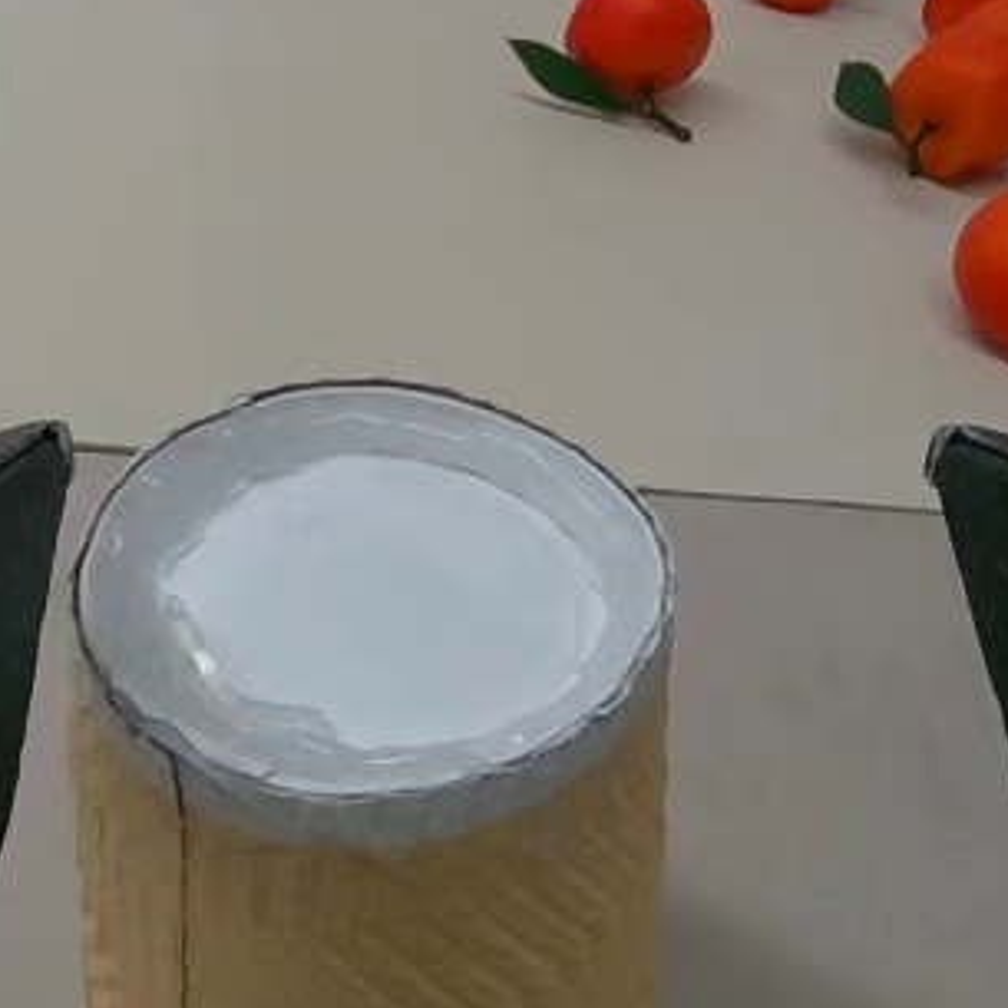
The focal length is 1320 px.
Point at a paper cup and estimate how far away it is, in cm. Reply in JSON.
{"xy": [368, 798], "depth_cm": 9.2}
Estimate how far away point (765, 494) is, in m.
0.25
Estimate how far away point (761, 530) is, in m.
0.24
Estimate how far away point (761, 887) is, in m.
0.18
